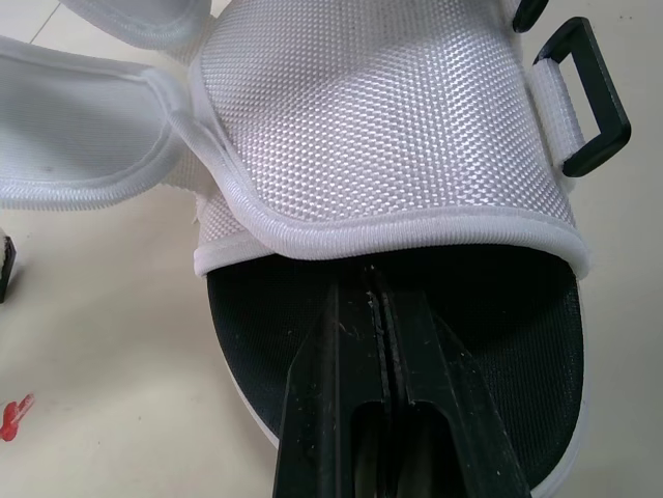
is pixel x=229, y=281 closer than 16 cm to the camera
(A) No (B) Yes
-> B
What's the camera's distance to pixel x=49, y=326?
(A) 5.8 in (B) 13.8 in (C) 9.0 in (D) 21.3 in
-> A
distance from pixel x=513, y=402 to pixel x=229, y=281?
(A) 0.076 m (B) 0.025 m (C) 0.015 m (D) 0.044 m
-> A
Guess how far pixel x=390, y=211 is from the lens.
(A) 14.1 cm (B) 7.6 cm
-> B
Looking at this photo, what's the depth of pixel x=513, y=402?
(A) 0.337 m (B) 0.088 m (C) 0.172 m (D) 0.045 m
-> B
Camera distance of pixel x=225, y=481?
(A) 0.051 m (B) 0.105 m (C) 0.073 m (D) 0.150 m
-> B
